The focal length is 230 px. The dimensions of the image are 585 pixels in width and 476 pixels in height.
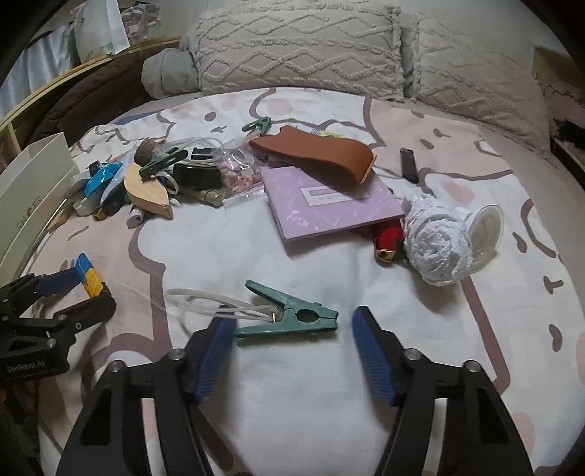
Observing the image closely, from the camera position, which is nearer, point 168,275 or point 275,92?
point 168,275

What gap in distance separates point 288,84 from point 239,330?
69.9 cm

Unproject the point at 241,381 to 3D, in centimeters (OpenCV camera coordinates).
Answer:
(-2.6, 6.3, 9.6)

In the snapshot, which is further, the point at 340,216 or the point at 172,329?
the point at 340,216

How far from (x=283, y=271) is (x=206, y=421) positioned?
9.5cm

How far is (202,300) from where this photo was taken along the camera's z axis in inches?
4.80

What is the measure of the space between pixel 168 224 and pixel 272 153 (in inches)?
4.21

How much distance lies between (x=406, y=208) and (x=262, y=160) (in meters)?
0.127

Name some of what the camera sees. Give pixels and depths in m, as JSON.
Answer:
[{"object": "purple booklet", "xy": [329, 201], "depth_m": 0.150}, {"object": "white yarn ball", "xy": [435, 249], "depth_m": 0.106}, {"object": "brown leather case", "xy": [322, 157], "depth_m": 0.151}, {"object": "green clothes peg", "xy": [293, 319], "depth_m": 0.108}, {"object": "red lighter", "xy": [388, 238], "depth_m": 0.145}]

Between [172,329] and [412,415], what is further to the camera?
[172,329]

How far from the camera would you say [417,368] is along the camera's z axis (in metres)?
0.061

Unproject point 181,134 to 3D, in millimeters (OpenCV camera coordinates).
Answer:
(-195, -202, 317)

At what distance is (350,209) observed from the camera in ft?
0.488

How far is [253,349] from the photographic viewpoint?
106 mm

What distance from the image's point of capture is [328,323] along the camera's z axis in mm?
107

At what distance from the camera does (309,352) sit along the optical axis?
0.344ft

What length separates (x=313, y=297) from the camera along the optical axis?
124 millimetres

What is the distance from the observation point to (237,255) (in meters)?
0.143
